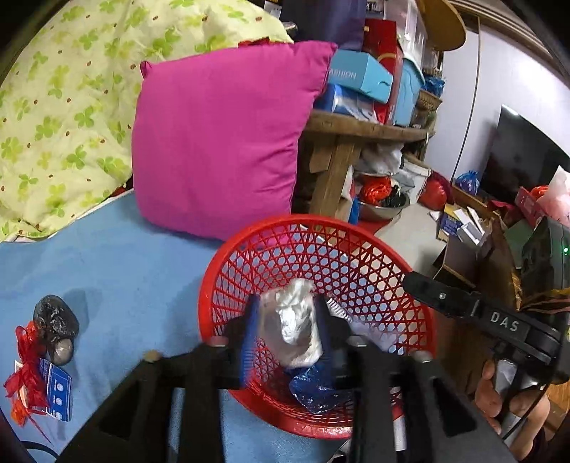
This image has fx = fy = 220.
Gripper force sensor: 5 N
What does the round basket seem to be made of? It seems to be made of plastic mesh or coated wire.
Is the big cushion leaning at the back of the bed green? No, it's bright pink.
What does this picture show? A blurry dark gripper holds something pale over an open container on a bed, with a cluttered wooden table and a person's hand by a camera in the background.
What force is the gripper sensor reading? The gripper force sensor reads 5 N.
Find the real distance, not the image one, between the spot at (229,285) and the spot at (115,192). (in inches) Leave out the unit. 28
